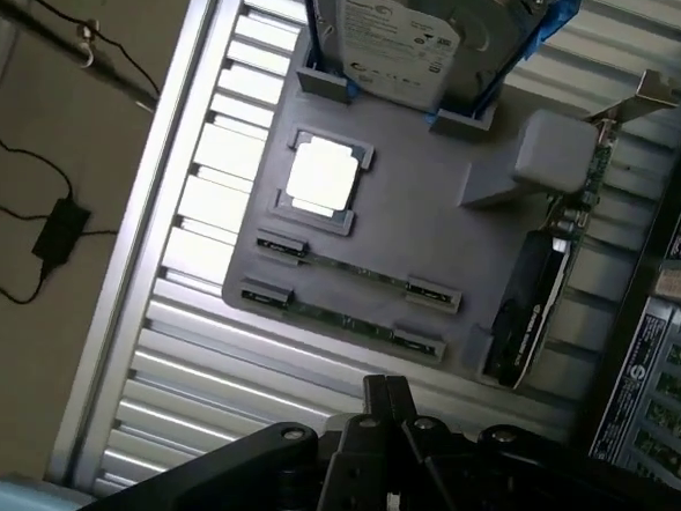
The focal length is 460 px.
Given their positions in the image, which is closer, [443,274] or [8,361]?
[443,274]

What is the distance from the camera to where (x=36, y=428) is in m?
1.24

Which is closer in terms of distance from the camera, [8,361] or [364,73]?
[364,73]

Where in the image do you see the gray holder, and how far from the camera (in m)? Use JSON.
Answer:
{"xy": [420, 210], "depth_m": 0.320}

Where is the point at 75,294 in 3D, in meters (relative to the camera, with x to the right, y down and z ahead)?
(-0.703, 0.103, 1.213)

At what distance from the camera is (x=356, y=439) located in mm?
102

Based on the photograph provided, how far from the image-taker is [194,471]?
0.09 m

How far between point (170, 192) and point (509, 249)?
0.809 ft

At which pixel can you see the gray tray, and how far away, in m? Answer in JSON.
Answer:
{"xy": [444, 249], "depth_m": 0.319}

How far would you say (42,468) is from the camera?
1242mm

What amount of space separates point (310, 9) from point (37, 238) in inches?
49.35

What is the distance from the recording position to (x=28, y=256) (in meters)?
1.21

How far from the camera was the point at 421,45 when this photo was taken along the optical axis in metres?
0.23

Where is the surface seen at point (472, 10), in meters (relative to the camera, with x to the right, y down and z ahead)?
(0.054, -0.100, 0.186)

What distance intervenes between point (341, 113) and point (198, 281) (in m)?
0.16

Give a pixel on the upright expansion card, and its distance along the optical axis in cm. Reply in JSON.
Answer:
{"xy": [542, 297], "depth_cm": 24.6}

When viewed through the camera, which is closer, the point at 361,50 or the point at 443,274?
the point at 361,50

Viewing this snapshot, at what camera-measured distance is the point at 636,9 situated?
1.043 ft

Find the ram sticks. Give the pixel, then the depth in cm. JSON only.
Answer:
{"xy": [350, 268], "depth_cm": 32.1}

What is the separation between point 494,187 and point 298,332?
171mm

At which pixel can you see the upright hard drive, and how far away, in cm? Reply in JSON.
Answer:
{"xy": [398, 35], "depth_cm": 22.3}

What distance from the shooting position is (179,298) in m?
0.34
